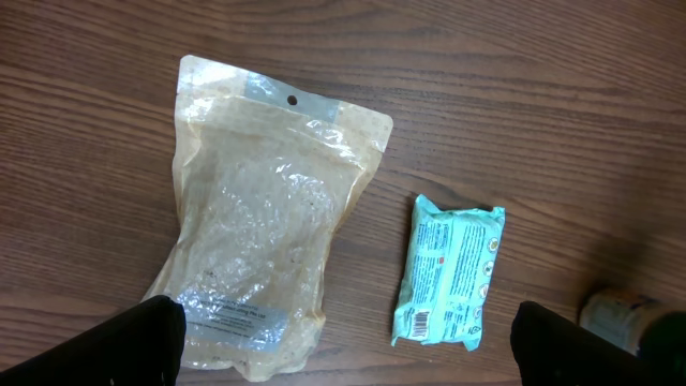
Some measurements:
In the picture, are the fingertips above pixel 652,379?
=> yes
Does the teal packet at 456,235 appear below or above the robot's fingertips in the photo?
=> above
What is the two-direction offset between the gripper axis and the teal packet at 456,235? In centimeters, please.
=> right by 8.9, down by 7.8
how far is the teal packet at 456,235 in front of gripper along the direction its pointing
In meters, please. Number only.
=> 0.162
